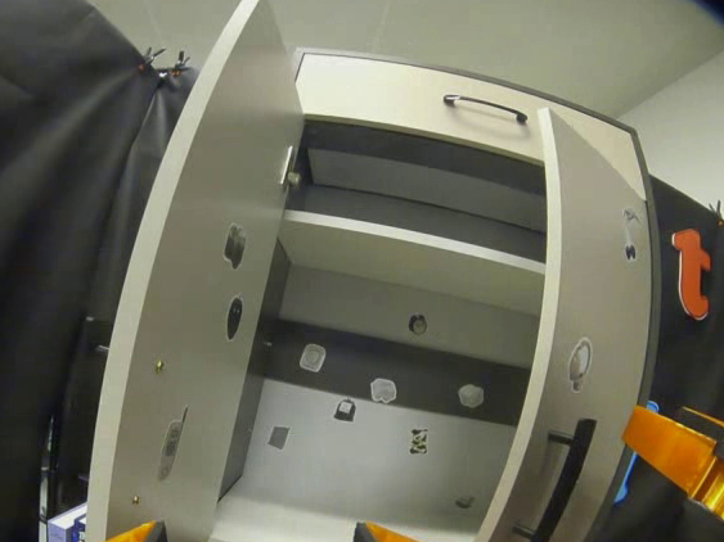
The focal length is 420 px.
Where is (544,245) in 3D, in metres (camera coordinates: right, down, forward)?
(0.354, -0.069, 0.742)

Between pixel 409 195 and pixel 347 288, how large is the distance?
0.22 metres

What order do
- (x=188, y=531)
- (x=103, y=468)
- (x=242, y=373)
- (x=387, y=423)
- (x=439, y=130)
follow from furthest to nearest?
(x=387, y=423), (x=439, y=130), (x=242, y=373), (x=188, y=531), (x=103, y=468)

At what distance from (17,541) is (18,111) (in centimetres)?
88.8

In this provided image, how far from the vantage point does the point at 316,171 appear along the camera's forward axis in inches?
26.70

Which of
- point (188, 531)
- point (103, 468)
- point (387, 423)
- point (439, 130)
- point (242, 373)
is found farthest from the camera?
point (387, 423)

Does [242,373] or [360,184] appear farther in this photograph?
[360,184]

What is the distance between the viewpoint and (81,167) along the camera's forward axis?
0.63 metres

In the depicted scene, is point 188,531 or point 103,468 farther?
point 188,531

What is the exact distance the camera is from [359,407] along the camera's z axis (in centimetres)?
63.1

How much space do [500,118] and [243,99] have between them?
1.261 feet

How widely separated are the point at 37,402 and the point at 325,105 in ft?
2.37

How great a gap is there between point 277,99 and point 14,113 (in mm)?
471

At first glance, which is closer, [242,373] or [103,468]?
[103,468]

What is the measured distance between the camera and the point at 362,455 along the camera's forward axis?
23.84 inches

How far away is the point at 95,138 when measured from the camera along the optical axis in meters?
0.66

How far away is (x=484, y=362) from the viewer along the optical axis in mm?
671

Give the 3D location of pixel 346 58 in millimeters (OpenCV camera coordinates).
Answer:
(0, -357, 533)

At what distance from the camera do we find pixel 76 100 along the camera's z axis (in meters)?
0.59

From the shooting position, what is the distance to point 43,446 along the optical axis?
52.2 centimetres

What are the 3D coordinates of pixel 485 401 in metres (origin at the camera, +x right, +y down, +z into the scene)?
(0.220, 0.237, 0.650)

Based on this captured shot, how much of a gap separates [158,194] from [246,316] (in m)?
0.20

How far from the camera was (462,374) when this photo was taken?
26.04 inches
